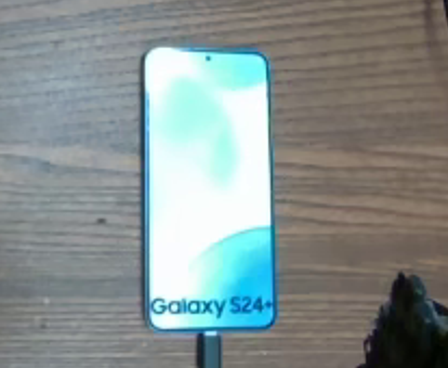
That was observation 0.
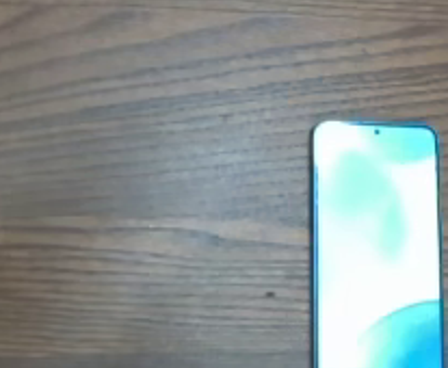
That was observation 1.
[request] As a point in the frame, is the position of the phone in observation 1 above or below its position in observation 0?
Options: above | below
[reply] below
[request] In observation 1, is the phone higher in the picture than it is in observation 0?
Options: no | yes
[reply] no
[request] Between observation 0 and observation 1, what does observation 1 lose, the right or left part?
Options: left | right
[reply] right
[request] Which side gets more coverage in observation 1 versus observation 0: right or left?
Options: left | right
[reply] left
